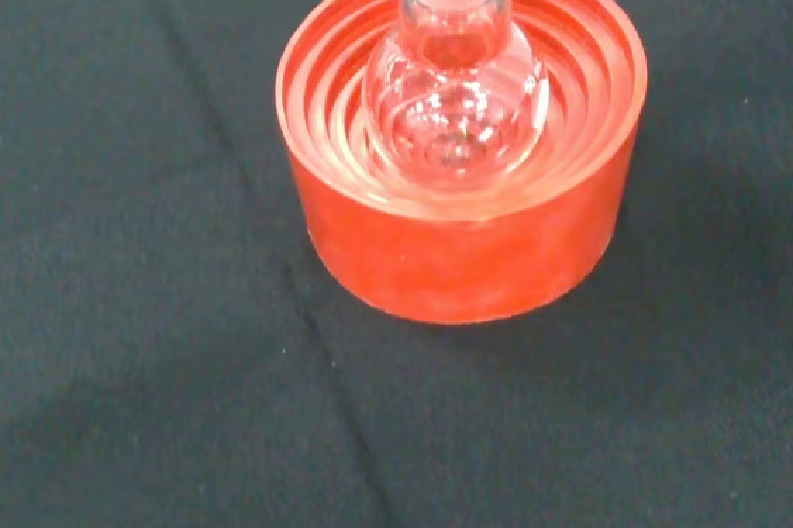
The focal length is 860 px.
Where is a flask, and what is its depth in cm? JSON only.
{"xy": [455, 82], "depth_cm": 21.4}
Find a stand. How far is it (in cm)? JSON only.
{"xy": [461, 234], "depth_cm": 20.1}
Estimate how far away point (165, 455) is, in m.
0.226
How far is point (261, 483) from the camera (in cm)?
21.8
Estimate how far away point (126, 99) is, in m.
0.304
